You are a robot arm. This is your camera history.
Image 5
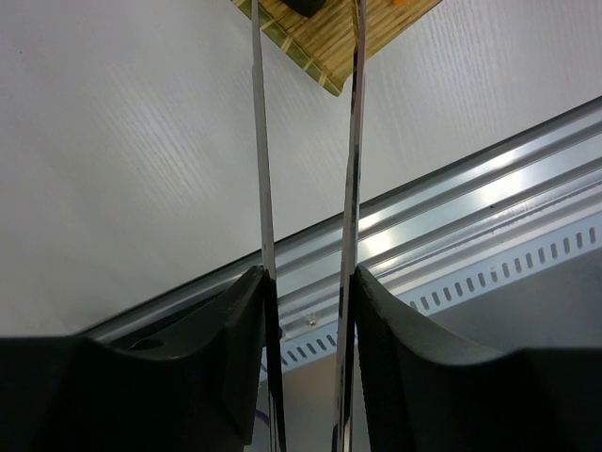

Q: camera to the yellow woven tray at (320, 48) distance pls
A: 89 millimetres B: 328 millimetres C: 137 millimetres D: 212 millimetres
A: D: 212 millimetres
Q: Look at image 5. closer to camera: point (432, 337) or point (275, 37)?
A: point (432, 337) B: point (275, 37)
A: A: point (432, 337)
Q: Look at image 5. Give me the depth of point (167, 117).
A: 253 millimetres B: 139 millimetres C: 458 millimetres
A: A: 253 millimetres
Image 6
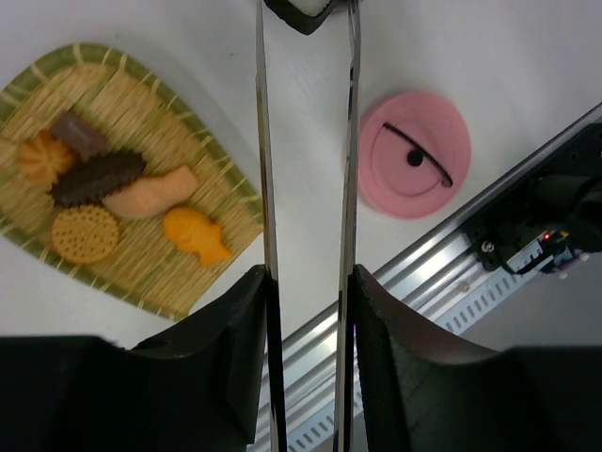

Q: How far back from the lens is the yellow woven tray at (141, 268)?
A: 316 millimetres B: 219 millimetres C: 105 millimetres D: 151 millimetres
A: A: 316 millimetres
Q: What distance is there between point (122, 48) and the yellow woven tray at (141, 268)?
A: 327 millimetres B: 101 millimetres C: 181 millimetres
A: C: 181 millimetres
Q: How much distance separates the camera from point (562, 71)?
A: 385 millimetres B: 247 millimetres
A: A: 385 millimetres
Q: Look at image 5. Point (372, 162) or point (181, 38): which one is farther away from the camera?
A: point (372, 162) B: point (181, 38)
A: A: point (372, 162)
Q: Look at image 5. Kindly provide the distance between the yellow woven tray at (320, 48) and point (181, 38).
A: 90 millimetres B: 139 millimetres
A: A: 90 millimetres
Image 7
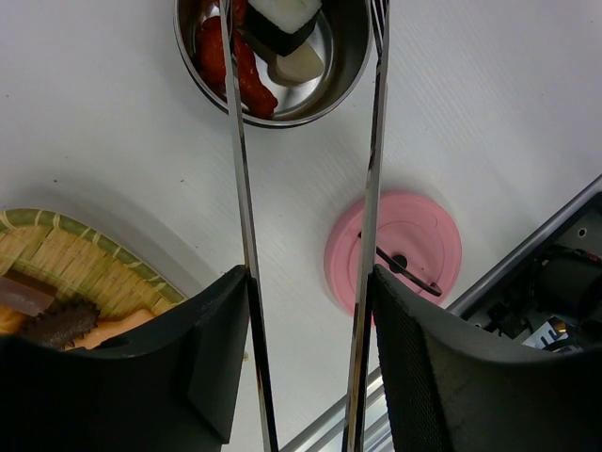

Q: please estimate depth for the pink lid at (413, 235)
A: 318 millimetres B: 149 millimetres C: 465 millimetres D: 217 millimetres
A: A: 318 millimetres
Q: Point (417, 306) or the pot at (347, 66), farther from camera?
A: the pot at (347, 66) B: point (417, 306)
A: A: the pot at (347, 66)
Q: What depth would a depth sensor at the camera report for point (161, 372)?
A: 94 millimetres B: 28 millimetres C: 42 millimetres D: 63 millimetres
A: D: 63 millimetres
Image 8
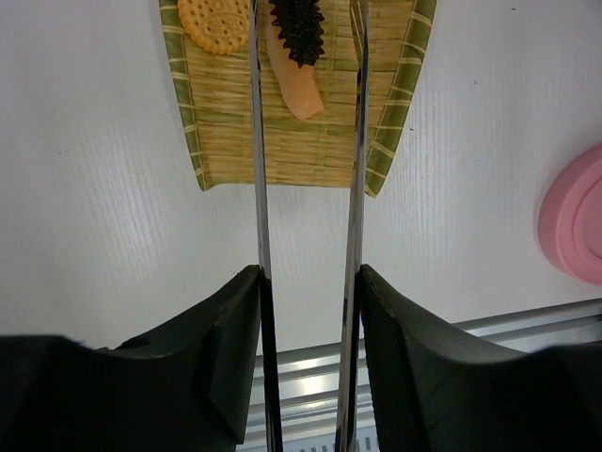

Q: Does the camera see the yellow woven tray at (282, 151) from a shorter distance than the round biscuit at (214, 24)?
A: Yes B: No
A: B: No
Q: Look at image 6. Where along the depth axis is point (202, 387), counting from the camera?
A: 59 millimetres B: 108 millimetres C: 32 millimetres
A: A: 59 millimetres
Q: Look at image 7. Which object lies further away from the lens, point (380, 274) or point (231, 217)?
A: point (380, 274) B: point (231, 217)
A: B: point (231, 217)
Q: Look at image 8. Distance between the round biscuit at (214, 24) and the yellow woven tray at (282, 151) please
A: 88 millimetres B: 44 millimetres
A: A: 88 millimetres
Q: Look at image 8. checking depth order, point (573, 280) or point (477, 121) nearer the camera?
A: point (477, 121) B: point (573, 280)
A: A: point (477, 121)
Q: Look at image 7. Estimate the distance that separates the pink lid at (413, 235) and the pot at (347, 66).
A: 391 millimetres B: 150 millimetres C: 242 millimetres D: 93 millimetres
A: B: 150 millimetres
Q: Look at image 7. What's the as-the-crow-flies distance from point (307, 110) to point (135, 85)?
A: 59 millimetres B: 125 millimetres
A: B: 125 millimetres
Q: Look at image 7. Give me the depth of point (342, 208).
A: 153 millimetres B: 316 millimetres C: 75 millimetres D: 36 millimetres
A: B: 316 millimetres
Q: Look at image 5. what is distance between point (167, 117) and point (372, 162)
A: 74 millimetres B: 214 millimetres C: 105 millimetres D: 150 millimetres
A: D: 150 millimetres
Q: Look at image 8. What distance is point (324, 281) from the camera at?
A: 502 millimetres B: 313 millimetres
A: B: 313 millimetres
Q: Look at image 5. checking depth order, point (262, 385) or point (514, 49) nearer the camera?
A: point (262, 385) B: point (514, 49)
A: A: point (262, 385)
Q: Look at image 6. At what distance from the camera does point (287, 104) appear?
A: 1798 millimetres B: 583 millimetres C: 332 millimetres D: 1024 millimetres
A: C: 332 millimetres
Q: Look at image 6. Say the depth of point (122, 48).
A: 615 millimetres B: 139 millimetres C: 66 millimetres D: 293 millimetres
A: D: 293 millimetres
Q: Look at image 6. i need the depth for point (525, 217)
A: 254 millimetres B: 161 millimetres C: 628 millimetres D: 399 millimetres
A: D: 399 millimetres
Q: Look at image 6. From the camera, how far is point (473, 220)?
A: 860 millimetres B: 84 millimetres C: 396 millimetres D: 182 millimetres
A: C: 396 millimetres
